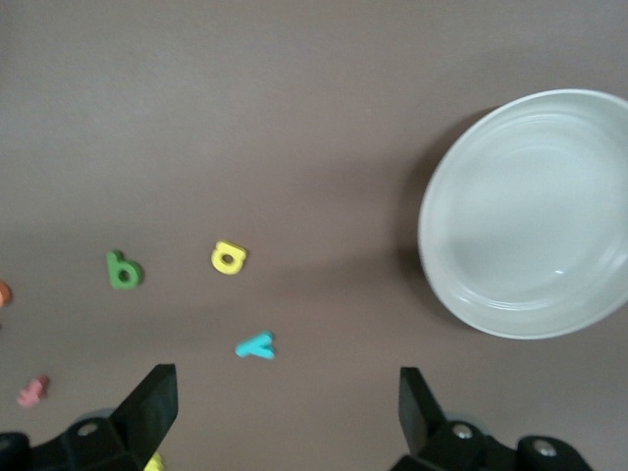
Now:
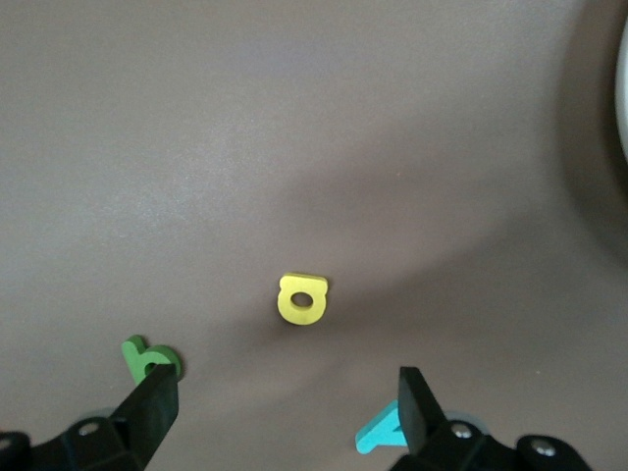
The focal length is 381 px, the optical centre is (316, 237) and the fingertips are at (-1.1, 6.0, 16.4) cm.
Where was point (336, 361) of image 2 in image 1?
[238, 300]
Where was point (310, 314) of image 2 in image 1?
[230, 269]
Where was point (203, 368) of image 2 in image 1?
[156, 282]
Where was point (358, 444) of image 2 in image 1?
[237, 350]
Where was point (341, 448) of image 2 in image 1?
[227, 350]
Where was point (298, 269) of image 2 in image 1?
[231, 239]
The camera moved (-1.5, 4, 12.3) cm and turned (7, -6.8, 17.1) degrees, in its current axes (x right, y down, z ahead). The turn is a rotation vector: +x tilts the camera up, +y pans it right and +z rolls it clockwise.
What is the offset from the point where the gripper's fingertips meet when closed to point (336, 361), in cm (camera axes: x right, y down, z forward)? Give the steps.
In image 1: (238, 300)
Lens distortion: small
With the camera's turn undone = (238, 300) rotated by (-7, 6.8, -17.1) degrees = (311, 361)
Disparity in x = 311 - 336 = -25 px
Pixels from centre = 311 - 316 = -5 px
Depth = (focal length * move right - pixels from centre * move ahead) / disparity = (381 * (-1.5) - (-5) * 12.3) / (-25) = (-571.5 - (-61.5)) / (-25) = -510 / (-25) = 20.4 cm
Right of the camera = (x - centre x) * depth / focal length = (336 - 316) * 20.4 / 381 = 1.1 cm
Down from the camera = (y - centre y) * depth / focal length = (361 - 237) * 20.4 / 381 = 6.6 cm
Offset = (right, down, depth) - fingertips = (1.1, 6.6, 20.4) - (-1.1, 6.0, 16.4) = (2.2, 0.6, 4.0) cm
Is that point where the fingertips would close? no
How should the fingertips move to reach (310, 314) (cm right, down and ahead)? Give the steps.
In image 1: (230, 269)
Lens distortion: small, but the parallax is too slight for a reliable depth
Estimated depth ~ 19.4 cm
Right of the camera = (x - centre x) * depth / focal length = (310 - 316) * 19.4 / 381 = -0.3 cm
Down from the camera = (y - centre y) * depth / focal length = (314 - 237) * 19.4 / 381 = 3.9 cm
Offset = (right, down, depth) - fingertips = (-0.3, 3.9, 19.4) - (-1.1, 6.0, 16.4) = (0.8, -2.1, 3.0) cm
Is that point where the fingertips would close? no
